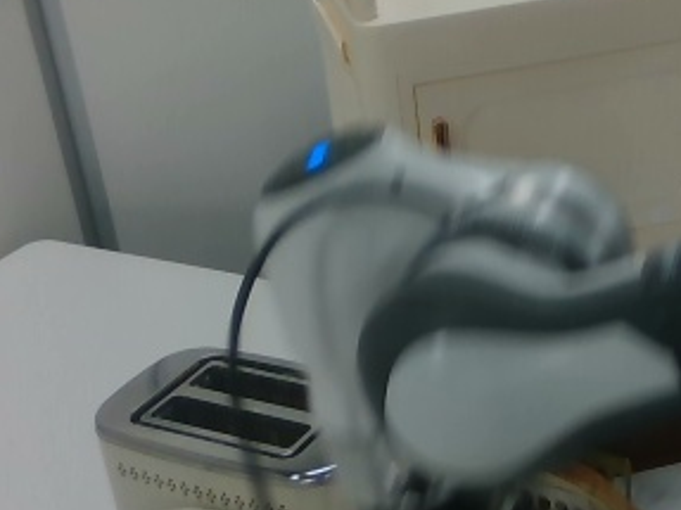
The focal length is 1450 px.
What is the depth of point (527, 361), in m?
0.583
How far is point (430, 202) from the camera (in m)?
0.676
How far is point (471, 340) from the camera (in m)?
0.584
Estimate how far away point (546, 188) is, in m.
0.673
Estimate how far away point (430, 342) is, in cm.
58.9
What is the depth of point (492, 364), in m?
0.584
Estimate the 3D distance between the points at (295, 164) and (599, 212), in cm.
14.7
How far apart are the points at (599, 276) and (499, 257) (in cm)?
5.1
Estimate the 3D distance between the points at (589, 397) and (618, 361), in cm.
2.0
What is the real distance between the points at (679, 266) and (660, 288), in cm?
1.1
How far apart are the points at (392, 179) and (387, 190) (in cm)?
0.6
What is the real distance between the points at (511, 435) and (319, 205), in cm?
15.3
